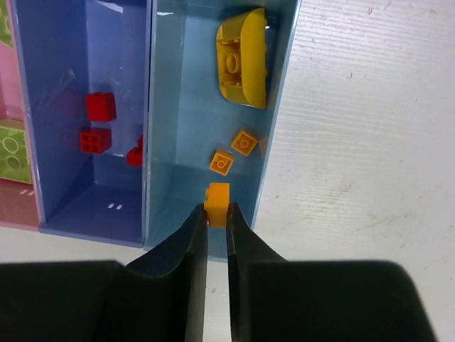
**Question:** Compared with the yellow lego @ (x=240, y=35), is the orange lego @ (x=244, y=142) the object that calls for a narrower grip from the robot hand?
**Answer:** Yes

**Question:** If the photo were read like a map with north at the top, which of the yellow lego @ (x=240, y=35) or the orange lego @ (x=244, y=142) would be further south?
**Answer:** The orange lego

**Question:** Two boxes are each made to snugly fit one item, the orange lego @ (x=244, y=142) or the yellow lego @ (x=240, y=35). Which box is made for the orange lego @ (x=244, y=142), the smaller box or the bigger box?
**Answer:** The smaller box

